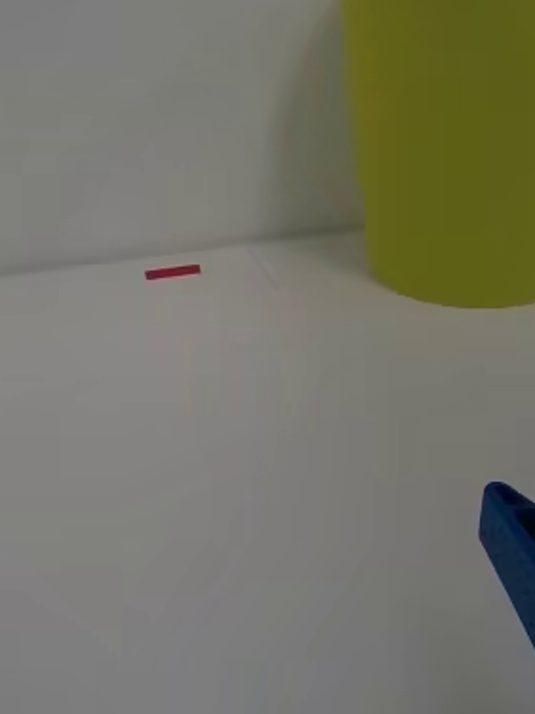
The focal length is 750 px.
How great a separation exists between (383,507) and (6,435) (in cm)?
21.5

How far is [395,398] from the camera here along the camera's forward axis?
43.4cm

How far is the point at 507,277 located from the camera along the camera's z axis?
0.51 metres

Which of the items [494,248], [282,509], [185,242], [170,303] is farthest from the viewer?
[185,242]

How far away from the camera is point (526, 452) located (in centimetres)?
38.6

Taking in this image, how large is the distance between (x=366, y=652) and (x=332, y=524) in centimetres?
7.1

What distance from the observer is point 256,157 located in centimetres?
62.0

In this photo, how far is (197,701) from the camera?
0.27 metres

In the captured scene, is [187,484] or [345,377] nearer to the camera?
[187,484]

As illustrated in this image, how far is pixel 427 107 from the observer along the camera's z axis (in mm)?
461

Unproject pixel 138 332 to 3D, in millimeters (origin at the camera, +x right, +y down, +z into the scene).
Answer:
(-92, -18, 527)

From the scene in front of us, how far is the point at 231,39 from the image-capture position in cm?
56.8

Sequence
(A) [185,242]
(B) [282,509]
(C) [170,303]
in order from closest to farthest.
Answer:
(B) [282,509] → (C) [170,303] → (A) [185,242]

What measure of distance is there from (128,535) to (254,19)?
411mm

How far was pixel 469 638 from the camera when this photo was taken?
0.29 m

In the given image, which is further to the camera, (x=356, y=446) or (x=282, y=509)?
(x=356, y=446)

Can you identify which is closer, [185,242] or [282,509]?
[282,509]

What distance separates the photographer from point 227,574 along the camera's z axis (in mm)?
322

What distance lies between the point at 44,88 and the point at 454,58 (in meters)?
0.31

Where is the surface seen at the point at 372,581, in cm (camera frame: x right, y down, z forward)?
(4.2, 9.0, 31.4)

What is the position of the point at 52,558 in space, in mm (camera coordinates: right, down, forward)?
(-96, 90, 334)

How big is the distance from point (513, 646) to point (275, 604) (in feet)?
0.29

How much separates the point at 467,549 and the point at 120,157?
0.42 meters
